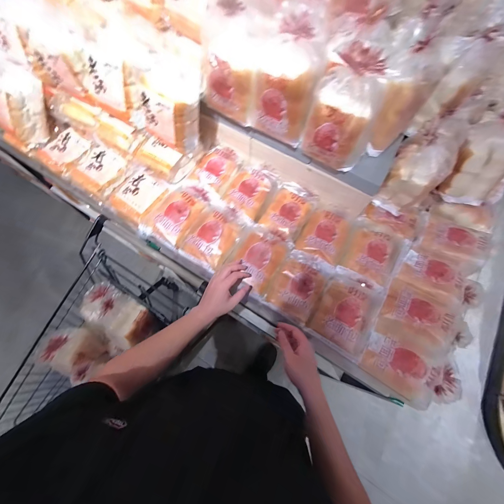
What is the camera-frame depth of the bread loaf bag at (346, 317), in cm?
61.6
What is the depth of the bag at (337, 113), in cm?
51.7
